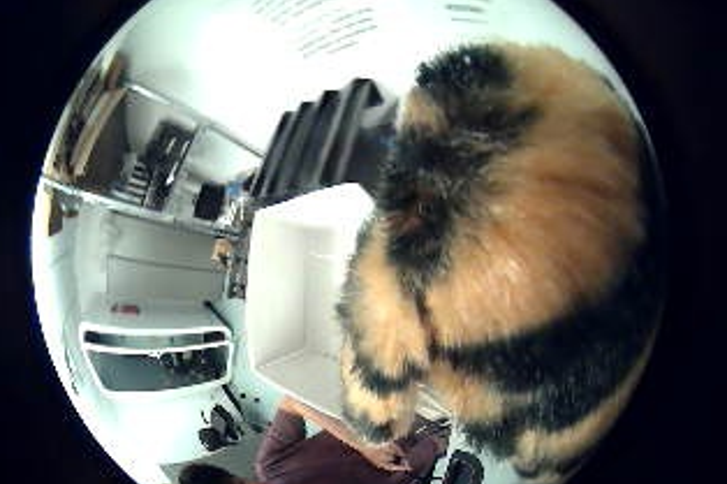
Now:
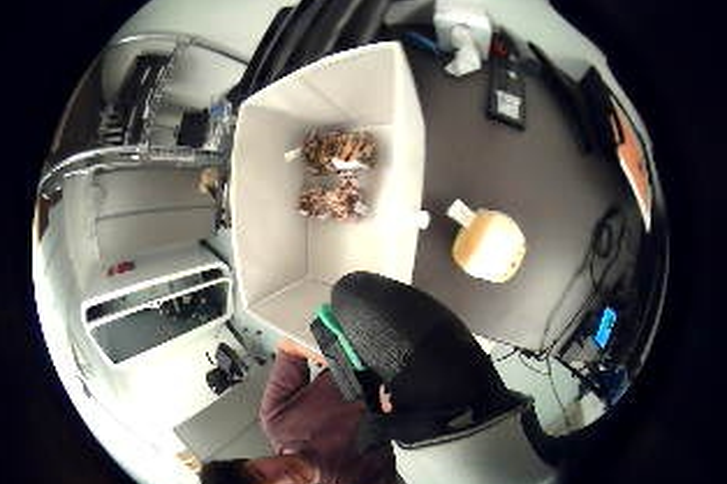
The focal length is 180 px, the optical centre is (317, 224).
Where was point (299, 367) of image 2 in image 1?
[296, 425]
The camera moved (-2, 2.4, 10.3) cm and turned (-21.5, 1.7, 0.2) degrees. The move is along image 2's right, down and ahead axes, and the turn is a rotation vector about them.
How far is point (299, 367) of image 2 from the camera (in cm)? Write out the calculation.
Match in image 1: (296, 425)
Lens distortion: too large to triangulate
Depth by eye ≈ 48.4 cm
